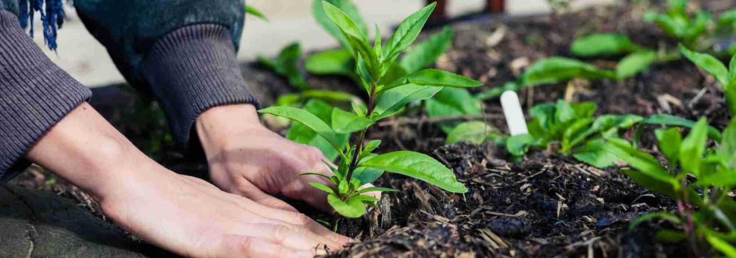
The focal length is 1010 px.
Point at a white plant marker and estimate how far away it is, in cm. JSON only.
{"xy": [514, 114], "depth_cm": 112.7}
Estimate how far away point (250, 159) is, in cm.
100.0
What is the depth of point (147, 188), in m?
0.905
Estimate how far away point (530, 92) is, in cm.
135.9
